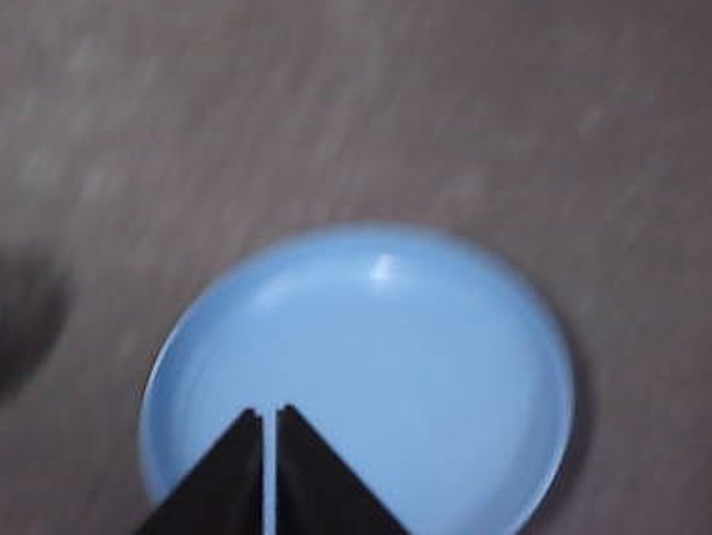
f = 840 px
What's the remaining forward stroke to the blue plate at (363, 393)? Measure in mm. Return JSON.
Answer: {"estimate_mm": 255}
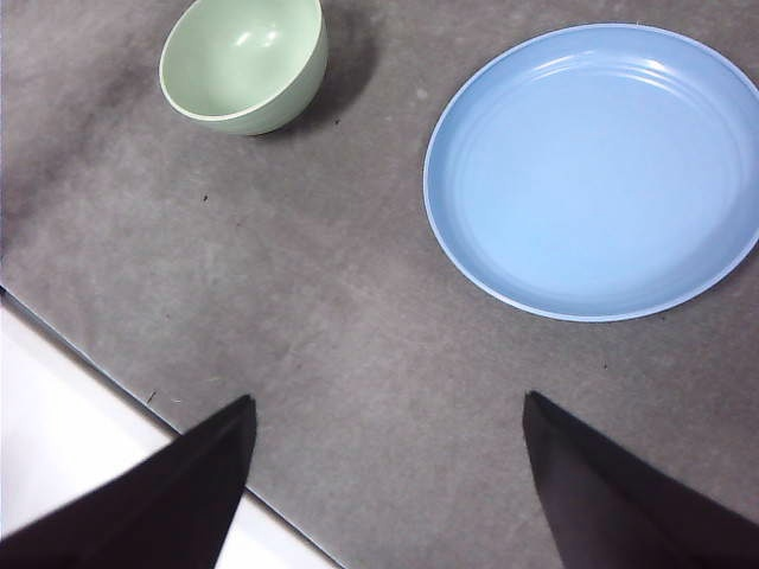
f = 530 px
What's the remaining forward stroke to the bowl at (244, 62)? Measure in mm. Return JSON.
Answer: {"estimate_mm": 384}
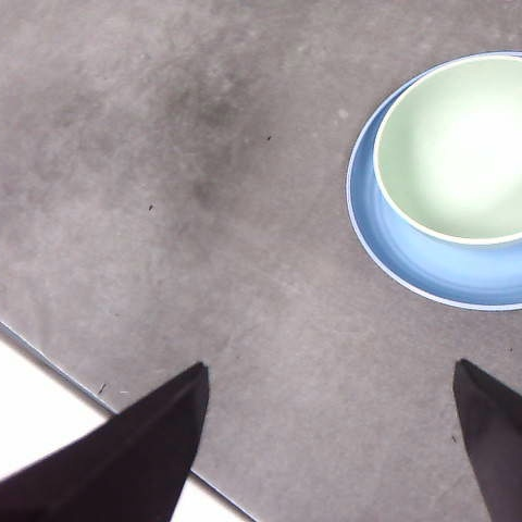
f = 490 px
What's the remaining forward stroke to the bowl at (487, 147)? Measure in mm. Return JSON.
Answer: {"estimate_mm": 277}
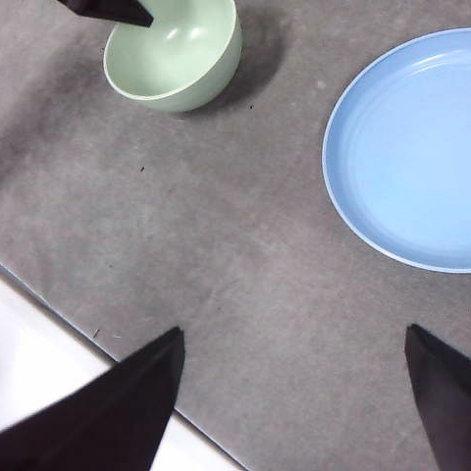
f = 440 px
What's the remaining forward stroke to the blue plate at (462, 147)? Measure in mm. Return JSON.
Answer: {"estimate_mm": 242}
